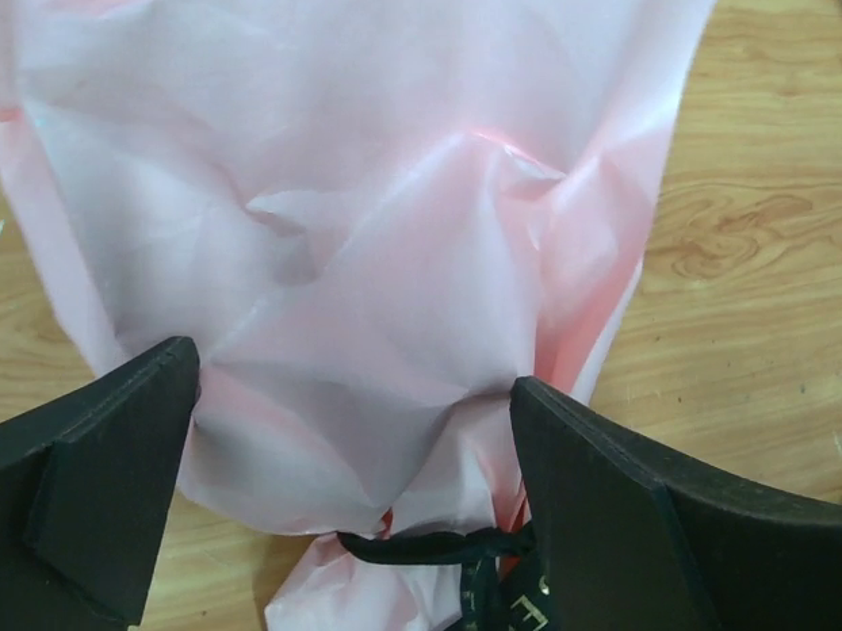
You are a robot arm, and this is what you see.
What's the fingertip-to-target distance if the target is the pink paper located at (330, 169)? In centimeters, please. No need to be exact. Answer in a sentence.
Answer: Measured at the fingertips, my distance to the pink paper located at (330, 169) is 5 centimetres.
